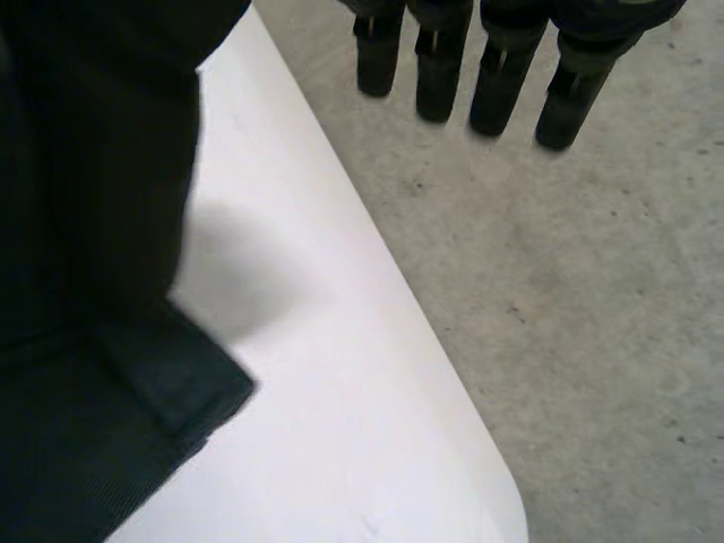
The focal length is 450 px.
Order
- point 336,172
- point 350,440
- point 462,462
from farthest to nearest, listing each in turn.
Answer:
point 336,172 > point 462,462 > point 350,440

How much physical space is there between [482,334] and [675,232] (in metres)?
0.253

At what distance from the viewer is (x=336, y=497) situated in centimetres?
23.7

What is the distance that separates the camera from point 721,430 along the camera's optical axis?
52.6 cm

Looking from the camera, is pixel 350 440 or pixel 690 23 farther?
pixel 690 23

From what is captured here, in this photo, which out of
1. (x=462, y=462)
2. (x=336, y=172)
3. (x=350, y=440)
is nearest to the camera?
(x=350, y=440)

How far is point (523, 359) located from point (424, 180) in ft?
0.873

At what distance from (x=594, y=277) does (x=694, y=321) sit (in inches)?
4.71

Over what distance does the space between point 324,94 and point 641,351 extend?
20.46 inches

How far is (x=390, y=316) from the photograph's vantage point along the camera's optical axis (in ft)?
1.525

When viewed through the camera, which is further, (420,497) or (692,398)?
(692,398)

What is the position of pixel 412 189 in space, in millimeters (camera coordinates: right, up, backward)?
(71, 103, -587)

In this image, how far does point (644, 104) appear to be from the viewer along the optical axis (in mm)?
498

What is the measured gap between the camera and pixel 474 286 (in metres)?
0.584

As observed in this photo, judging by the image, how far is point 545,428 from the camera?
1.920ft

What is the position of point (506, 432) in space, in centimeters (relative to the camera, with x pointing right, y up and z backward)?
(20.1, -22.4, -60.2)

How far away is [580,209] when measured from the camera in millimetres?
534

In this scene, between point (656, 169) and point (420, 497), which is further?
point (656, 169)

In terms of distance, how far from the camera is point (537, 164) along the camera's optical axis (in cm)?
54.0

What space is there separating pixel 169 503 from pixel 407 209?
1.591 ft

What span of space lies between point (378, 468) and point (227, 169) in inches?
8.82

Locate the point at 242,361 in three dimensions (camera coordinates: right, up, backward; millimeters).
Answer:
(-58, -47, -224)

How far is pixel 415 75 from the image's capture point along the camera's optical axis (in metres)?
0.563
